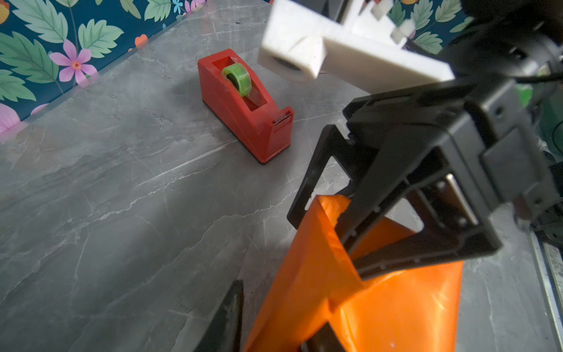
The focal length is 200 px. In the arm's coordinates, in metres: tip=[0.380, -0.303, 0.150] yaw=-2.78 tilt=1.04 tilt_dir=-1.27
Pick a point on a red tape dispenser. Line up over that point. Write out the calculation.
Red tape dispenser: at (243, 106)
Where the gripper would land: (255, 303)
Offset right in the image ≈ -0.025 m
Offset up in the image ≈ 0.204 m
Image right, in the arm's axes = (cos(yaw), sin(yaw)) = (cos(-2.78), sin(-2.78)) = (-0.935, -0.354)
Image up, in the arm's axes = (-sin(yaw), cos(yaw)) = (0.354, -0.935)
Move = offset right · image right + offset up · image up = -0.025 · (-0.935, -0.354) + 0.204 · (0.354, -0.935) = (0.096, -0.182) m
Target = tip + move = (0.380, -0.303) + (0.096, -0.182) = (0.476, -0.485) m
Length of the move = √(0.096² + (-0.182)²) = 0.206 m
Already lined up (within 0.02 m)? 0.206 ≥ 0.02, so no
